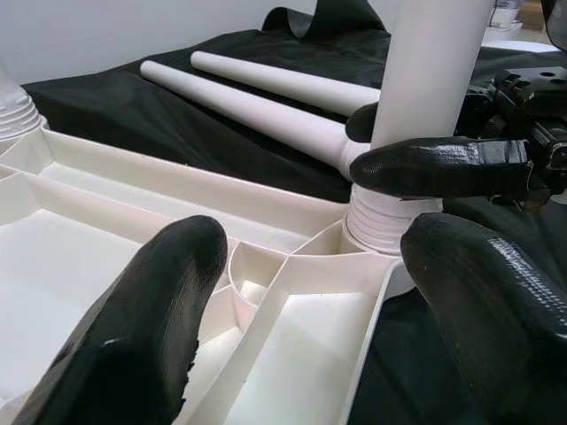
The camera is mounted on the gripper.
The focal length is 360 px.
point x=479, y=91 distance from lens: 202 millimeters
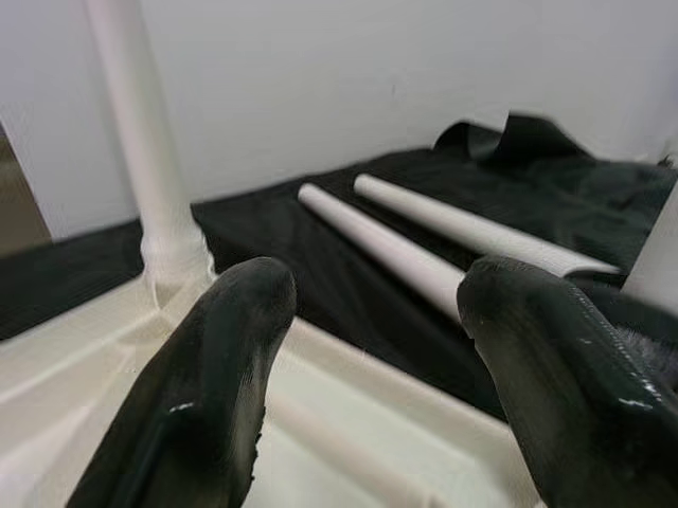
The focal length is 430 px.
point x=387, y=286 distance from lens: 397 millimeters
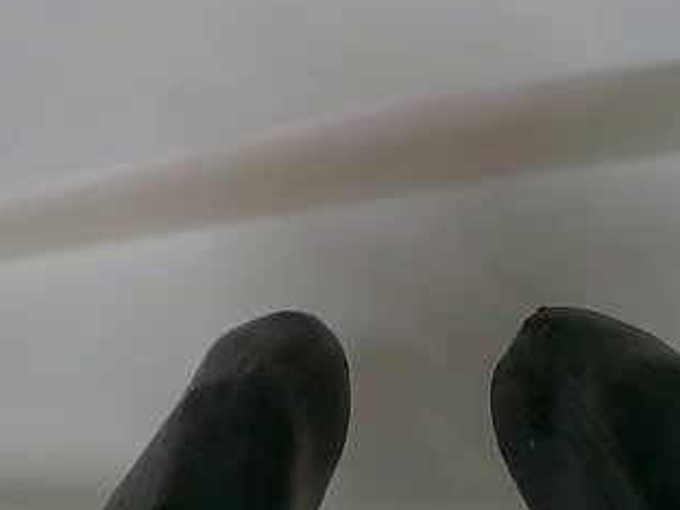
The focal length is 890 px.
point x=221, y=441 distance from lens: 69 millimeters
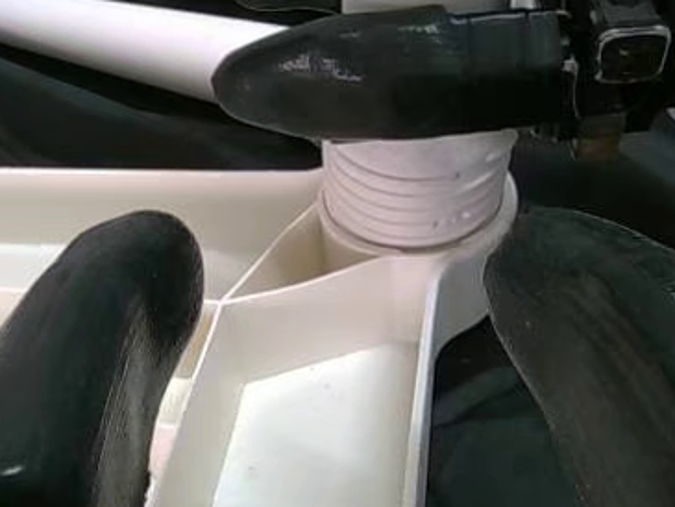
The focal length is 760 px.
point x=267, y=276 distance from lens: 200 millimeters
